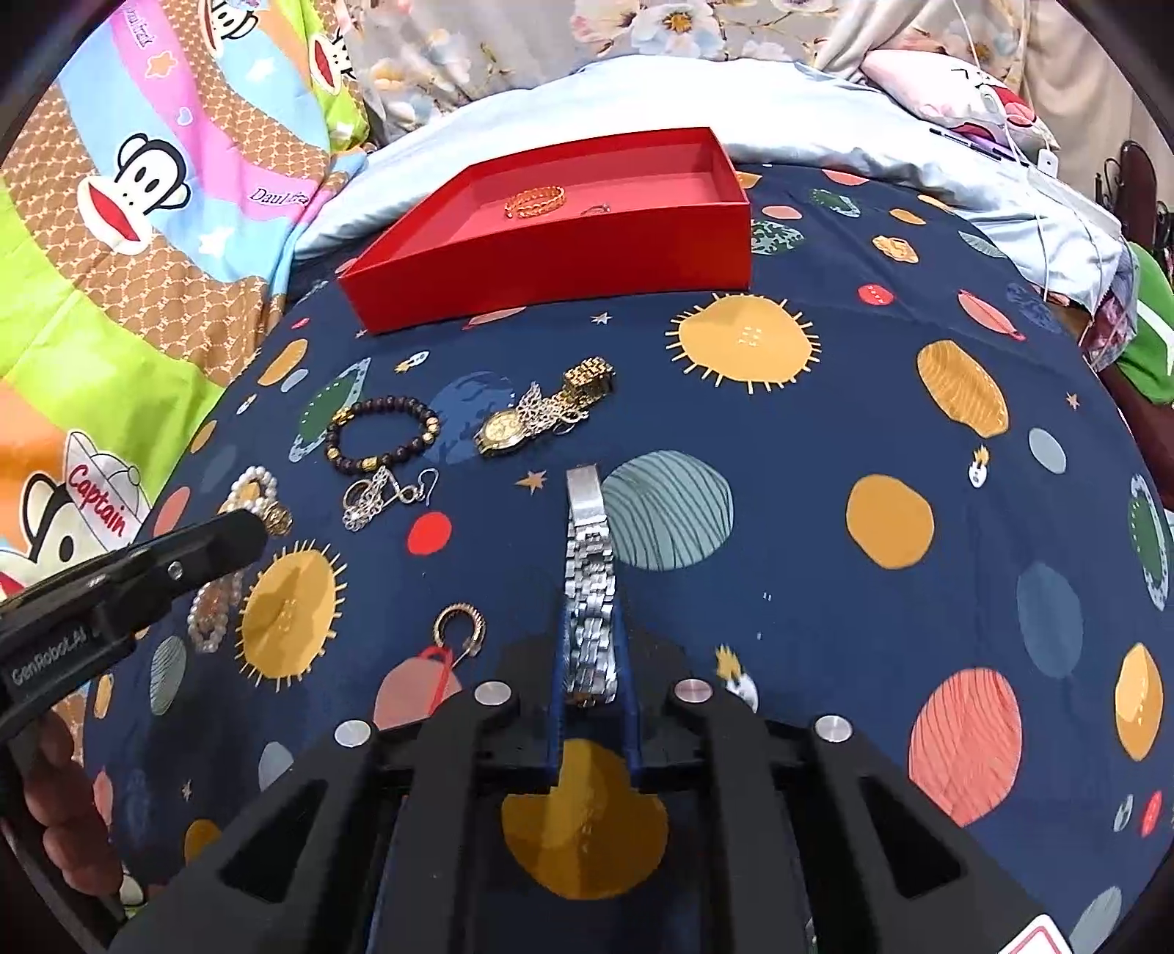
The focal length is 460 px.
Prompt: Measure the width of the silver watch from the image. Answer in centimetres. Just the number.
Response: 1.4

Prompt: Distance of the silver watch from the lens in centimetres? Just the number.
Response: 11.5

